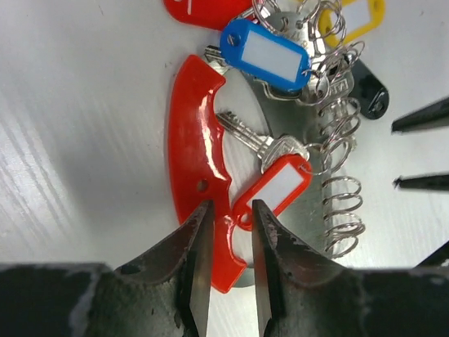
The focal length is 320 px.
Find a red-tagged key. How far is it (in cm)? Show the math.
Position in the image: (286, 179)
Edge pixels: (239, 226), (305, 160)
Size in pixels = sqrt((305 - 239)^2 + (226 - 160)^2) = 93 px
Physical size ≈ 4.8 cm
Depth = focal length * physical size / size in pixels = 320 * 4.8 / 93 = 16.5 cm
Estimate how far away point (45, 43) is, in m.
0.119
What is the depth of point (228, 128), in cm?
15.4
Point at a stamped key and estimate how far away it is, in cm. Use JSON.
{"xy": [268, 148], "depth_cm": 16.1}
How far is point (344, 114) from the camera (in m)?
0.183
